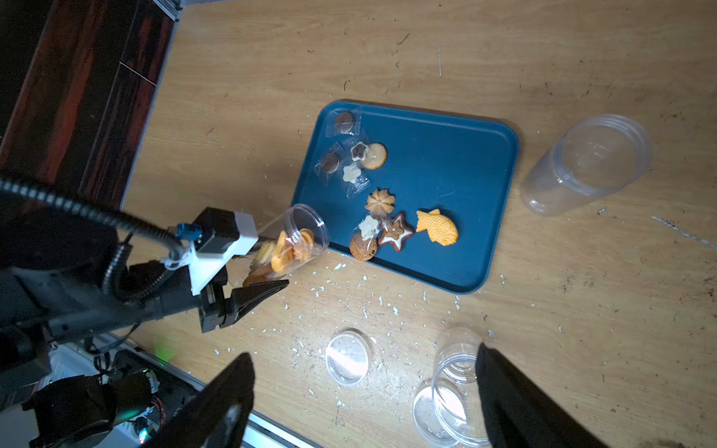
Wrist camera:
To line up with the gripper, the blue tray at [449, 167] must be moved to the left in this image.
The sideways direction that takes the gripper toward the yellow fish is right.
